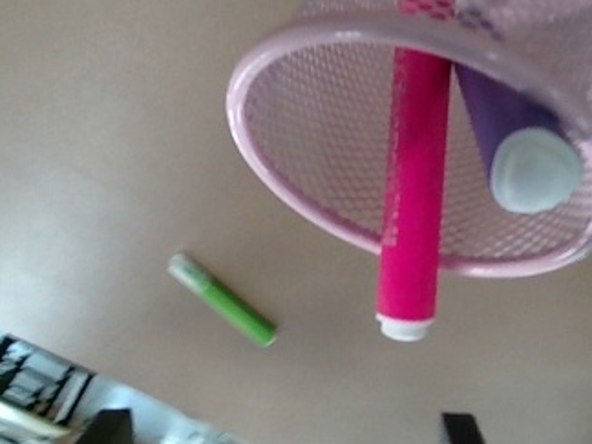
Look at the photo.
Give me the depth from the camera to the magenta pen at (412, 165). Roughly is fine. Looks like 15 cm.
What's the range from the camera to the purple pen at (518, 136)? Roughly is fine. Somewhere near 12 cm.
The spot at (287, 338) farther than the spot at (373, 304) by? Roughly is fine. It's 15 cm farther away.
